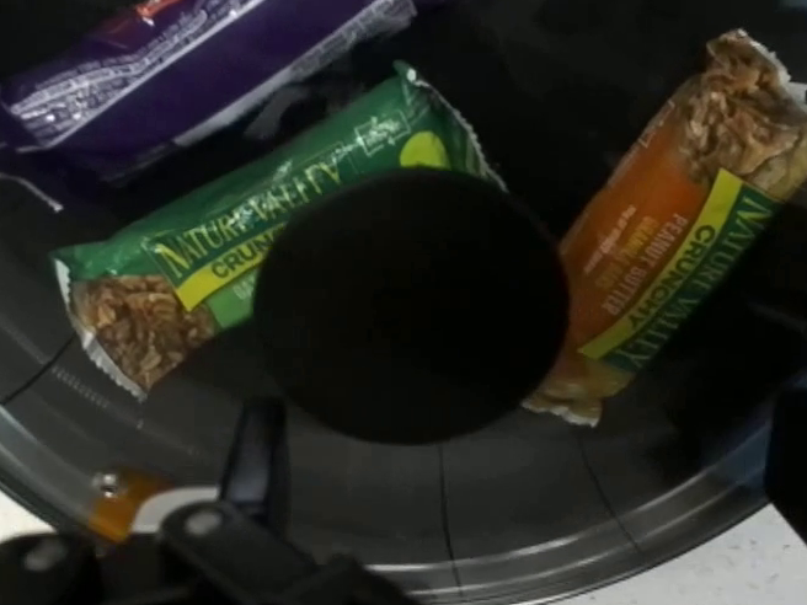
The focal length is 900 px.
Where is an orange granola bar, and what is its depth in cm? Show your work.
Position in the image: (659, 234)
Edge pixels: (610, 175), (725, 277)
Span in pixels = sqrt((725 - 610)**2 + (277 - 175)**2) = 154 px
Real span ~ 4.4 cm
Distance = focal length * real span / span in pixels = 900 * 4.4 / 154 = 25.7 cm
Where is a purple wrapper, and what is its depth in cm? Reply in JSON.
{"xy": [217, 49], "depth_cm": 21.9}
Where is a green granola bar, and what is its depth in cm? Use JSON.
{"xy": [235, 221], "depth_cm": 24.9}
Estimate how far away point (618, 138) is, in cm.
26.2
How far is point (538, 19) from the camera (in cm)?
24.6
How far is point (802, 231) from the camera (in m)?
0.261
